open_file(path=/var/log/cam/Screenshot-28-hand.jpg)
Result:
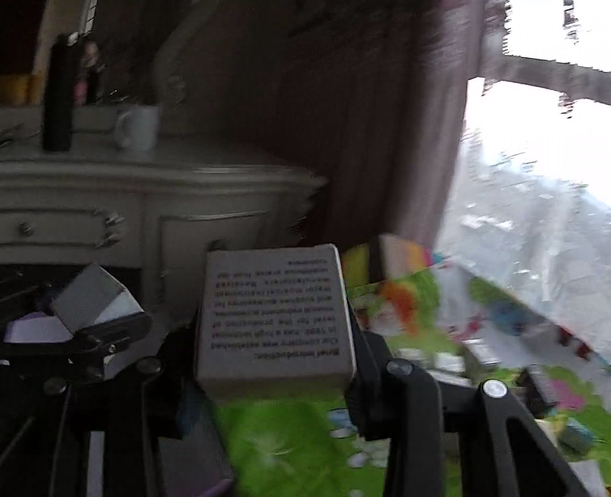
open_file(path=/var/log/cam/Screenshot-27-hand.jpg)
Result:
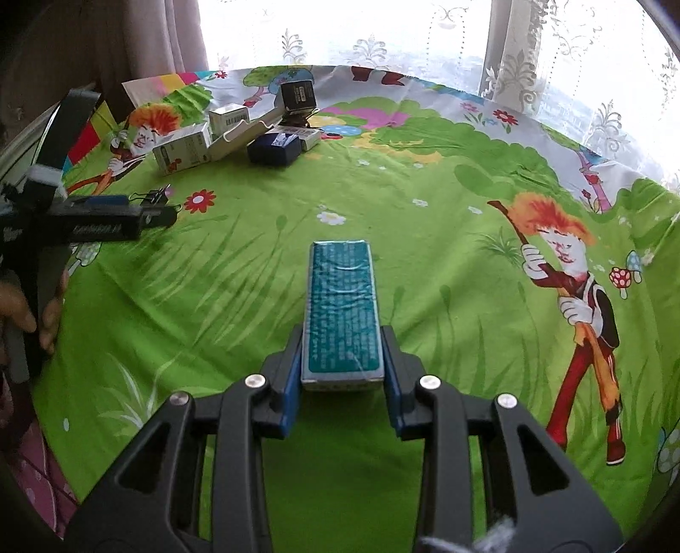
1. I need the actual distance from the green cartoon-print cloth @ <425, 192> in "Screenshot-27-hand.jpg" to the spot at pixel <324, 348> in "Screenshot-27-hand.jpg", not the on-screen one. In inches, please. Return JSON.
{"result_in": 6.8}
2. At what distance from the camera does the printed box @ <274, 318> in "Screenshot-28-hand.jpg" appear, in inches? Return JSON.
{"result_in": 3.4}
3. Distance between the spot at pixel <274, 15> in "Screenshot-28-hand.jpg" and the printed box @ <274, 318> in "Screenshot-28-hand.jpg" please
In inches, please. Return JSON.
{"result_in": 42.0}
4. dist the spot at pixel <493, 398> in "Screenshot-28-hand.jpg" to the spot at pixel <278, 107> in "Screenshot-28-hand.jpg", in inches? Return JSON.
{"result_in": 38.7}
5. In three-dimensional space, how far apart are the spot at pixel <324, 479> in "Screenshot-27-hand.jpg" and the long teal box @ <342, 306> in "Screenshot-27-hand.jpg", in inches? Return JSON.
{"result_in": 3.1}
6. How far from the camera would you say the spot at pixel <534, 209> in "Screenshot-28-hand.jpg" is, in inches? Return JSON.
{"result_in": 23.3}
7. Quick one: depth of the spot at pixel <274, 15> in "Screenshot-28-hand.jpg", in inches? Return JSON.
{"result_in": 33.2}
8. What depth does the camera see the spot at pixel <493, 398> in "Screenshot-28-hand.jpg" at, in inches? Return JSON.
{"result_in": 2.7}
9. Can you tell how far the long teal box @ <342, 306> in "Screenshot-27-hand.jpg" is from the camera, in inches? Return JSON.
{"result_in": 4.3}
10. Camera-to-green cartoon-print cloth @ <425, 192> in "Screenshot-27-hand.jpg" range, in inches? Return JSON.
{"result_in": 8.5}
